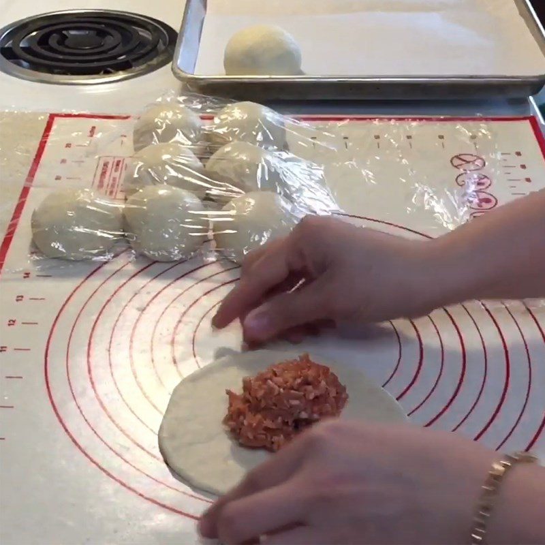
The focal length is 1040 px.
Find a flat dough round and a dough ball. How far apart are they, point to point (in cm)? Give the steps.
Flat dough round: at (208, 411), depth ≈ 55.5 cm
Dough ball: at (76, 224), depth ≈ 64.0 cm
Offset across the image ≈ 13.5 cm
Depth offset = 64.0 - 55.5 = 8.5 cm
Straight-line distance = sqrt(offset across the image^2 + depth offset^2) = sqrt(13.5^2 + 8.5^2) = 16.0 cm
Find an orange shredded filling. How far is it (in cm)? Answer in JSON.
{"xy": [283, 403], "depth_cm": 53.3}
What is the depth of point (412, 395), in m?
0.569
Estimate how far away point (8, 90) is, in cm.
78.2
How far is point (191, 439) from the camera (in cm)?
54.1
